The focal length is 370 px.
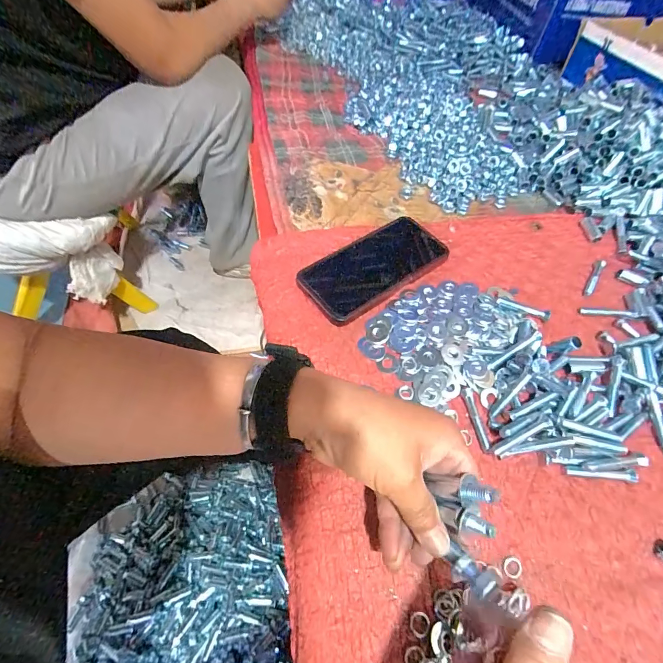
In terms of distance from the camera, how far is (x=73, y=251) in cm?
66.7

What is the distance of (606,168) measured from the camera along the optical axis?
1.645 feet

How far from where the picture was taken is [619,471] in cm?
30.3

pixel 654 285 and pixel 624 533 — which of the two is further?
pixel 654 285

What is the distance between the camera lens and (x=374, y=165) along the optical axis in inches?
20.98

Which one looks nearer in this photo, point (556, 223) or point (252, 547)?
point (556, 223)

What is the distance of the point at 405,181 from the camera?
51.6 cm

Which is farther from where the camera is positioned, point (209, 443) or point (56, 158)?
point (56, 158)

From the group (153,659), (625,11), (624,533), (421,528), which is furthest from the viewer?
(625,11)

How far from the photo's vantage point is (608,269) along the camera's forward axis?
1.413ft

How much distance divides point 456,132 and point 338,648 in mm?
611

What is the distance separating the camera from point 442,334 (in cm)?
37.0

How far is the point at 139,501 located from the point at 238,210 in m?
0.590

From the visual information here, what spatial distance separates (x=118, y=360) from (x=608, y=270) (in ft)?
1.662

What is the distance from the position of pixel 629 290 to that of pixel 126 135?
729mm

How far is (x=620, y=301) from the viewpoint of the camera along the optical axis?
40.6 cm

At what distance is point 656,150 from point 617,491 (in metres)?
0.472

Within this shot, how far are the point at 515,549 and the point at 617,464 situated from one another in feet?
0.383

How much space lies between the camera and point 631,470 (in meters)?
0.301

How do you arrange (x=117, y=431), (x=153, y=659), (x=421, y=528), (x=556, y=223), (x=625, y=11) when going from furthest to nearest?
1. (x=625, y=11)
2. (x=153, y=659)
3. (x=556, y=223)
4. (x=117, y=431)
5. (x=421, y=528)

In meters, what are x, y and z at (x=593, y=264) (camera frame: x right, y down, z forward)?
(0.309, -0.079, 0.431)

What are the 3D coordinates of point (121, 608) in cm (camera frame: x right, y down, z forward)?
(-32.0, 42.4, 57.8)

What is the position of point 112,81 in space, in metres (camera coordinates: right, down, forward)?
(-0.325, -0.374, 0.578)
